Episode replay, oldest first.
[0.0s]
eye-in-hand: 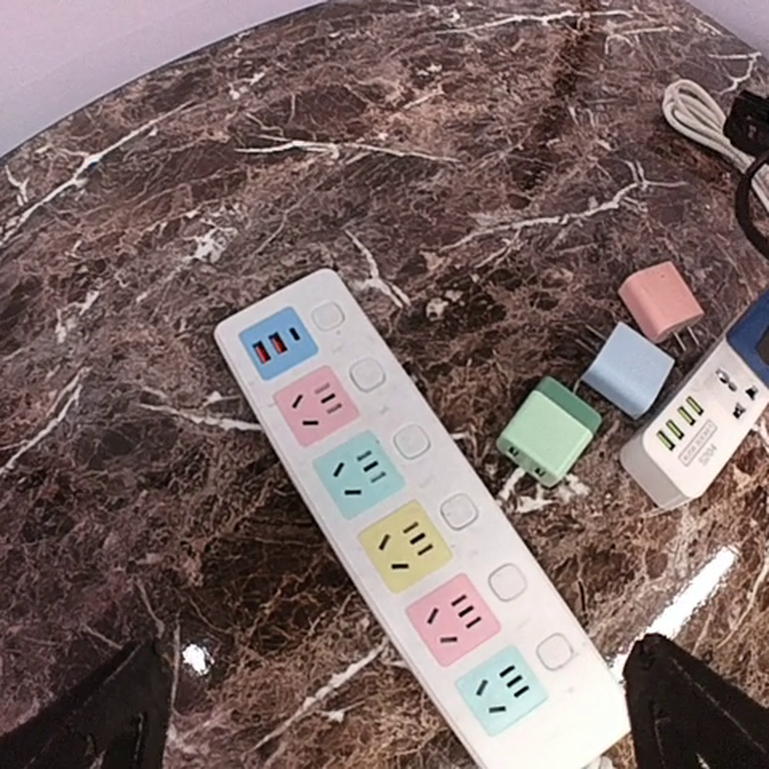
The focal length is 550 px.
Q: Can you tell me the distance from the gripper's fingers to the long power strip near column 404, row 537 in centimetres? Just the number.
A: 16.2
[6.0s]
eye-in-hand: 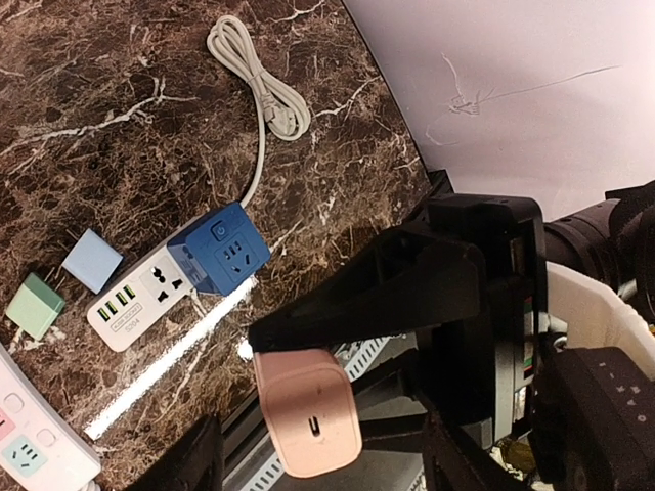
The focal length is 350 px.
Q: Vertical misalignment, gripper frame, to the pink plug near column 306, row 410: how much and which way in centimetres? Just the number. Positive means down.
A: -0.4
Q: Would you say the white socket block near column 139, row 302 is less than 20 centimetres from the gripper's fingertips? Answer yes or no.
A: No
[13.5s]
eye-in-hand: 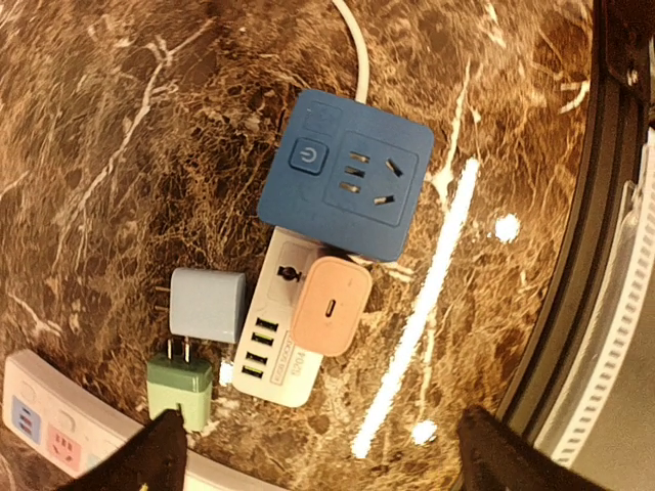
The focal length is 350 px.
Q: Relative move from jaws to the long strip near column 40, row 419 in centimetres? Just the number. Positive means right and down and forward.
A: (-22.4, 11.8, 5.8)
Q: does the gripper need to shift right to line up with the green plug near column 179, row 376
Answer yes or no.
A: No
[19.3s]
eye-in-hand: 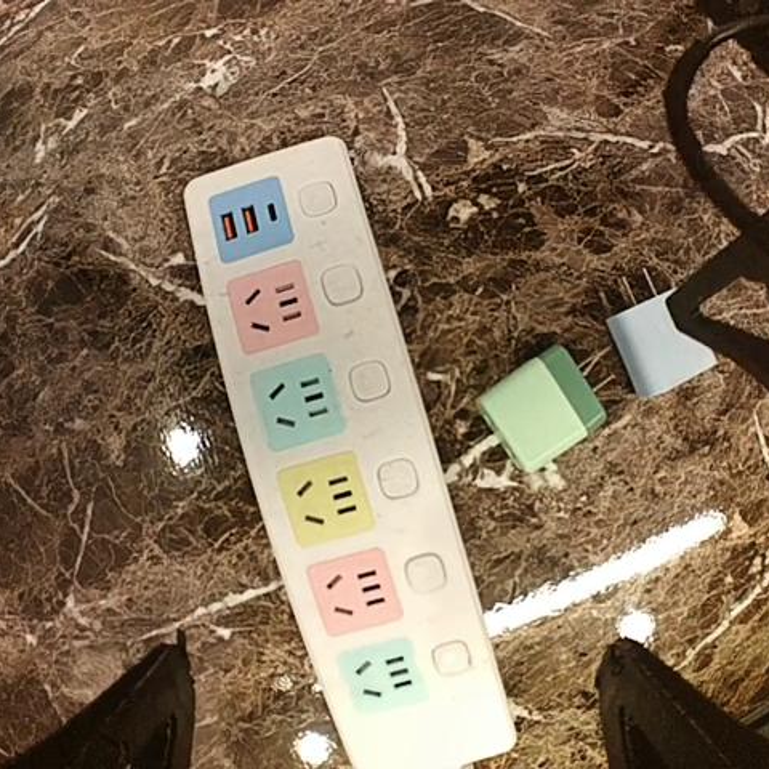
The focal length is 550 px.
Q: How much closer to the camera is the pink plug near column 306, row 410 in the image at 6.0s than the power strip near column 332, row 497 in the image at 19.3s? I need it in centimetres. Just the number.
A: 12.7
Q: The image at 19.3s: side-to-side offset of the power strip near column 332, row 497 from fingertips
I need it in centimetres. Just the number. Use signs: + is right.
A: -2.7
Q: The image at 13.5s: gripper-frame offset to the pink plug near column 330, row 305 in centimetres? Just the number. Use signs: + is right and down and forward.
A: (0.2, -0.4, 6.3)
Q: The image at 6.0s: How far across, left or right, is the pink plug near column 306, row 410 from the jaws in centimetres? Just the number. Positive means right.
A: -0.6
